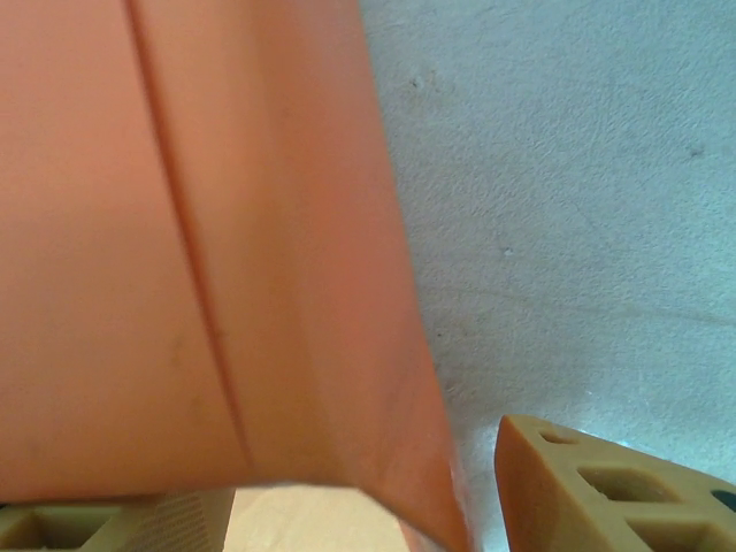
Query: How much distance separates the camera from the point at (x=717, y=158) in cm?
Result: It's about 9.2 centimeters away.
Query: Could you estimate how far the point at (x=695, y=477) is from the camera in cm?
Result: The depth is 6.7 centimeters.
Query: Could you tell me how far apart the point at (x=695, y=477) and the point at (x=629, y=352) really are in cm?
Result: About 3.9 centimeters.
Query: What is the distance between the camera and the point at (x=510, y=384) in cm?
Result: Roughly 10.9 centimeters.
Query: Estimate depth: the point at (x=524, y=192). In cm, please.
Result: 10.1 centimeters.
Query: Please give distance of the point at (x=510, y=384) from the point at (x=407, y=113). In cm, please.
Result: That's roughly 6.9 centimeters.
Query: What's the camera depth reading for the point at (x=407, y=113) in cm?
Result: Around 10.4 centimeters.
